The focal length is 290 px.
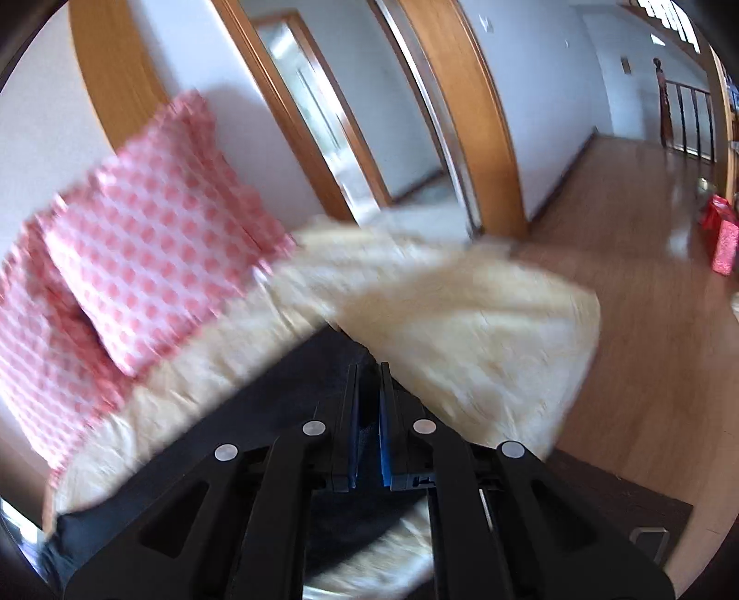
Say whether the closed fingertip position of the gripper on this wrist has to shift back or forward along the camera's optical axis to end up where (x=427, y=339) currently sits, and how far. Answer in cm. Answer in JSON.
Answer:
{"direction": "forward", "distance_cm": 9.1}

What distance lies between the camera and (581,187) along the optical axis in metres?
1.517

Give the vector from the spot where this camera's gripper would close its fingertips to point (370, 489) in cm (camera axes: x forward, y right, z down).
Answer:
(1.2, -0.1, 7.5)

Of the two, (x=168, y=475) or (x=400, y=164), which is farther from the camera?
(x=400, y=164)

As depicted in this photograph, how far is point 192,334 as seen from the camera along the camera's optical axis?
1.334 ft

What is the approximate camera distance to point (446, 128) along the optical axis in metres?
1.231

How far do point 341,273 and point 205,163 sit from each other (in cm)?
36.4

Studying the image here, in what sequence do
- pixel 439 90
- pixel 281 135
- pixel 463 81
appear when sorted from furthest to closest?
pixel 439 90, pixel 463 81, pixel 281 135

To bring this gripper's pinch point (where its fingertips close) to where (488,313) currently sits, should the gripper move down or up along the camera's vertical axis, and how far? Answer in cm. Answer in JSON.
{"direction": "up", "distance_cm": 2.7}

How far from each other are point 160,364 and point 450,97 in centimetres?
153.4

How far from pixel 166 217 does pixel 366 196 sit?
2346 mm

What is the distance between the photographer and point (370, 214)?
8.582 feet

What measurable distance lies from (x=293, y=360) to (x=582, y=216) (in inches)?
70.90

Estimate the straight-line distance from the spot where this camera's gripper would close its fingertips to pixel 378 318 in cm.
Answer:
13.3

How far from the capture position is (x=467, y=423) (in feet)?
0.514

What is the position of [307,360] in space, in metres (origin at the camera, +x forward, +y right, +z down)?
(0.250, -0.056, 0.054)

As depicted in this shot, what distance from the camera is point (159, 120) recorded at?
33.3 centimetres

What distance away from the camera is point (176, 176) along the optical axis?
357 mm

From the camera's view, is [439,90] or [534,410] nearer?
[534,410]

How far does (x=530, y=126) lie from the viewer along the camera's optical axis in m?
1.198

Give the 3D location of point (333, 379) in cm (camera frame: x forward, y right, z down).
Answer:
(22.0, -2.9, 6.3)

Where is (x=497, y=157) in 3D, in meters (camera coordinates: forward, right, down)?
(1.210, 0.648, -0.728)

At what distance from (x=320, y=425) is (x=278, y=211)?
623 millimetres

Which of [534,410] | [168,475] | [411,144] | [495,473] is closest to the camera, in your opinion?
[495,473]

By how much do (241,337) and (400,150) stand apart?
99.82 inches

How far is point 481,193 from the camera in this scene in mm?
1439
